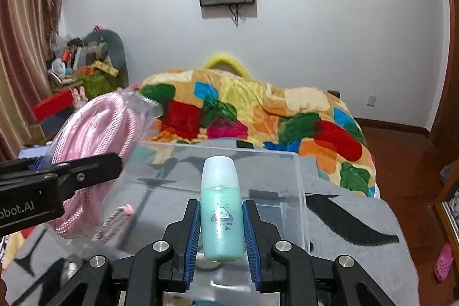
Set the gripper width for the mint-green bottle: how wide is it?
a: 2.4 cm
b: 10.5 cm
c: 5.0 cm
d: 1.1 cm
a: 2.4 cm
